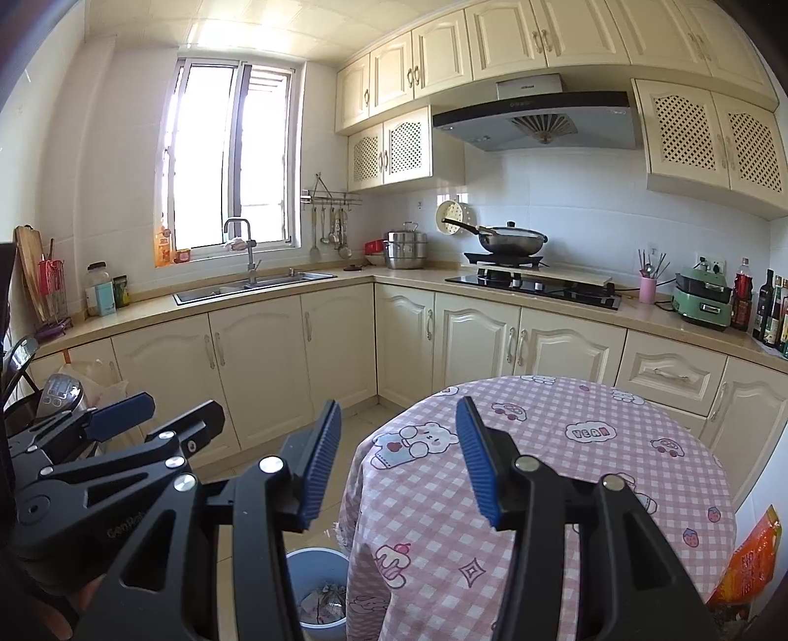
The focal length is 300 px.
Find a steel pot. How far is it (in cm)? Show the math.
Pixel: (403, 245)
Opposite edges: (384, 245), (427, 245)
Size in the image = 427 - 384 = 43 px
Physical size ~ 26.9 cm
Distance = focal length * physical size / size in the image = 300 * 26.9 / 43 = 187.7 cm
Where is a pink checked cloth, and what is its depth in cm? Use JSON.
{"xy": [428, 561], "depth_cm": 22.7}
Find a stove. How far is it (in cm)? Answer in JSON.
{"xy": [496, 276], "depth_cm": 136.3}
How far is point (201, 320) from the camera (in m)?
1.003
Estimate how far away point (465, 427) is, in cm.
11.0
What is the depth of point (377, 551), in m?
0.243
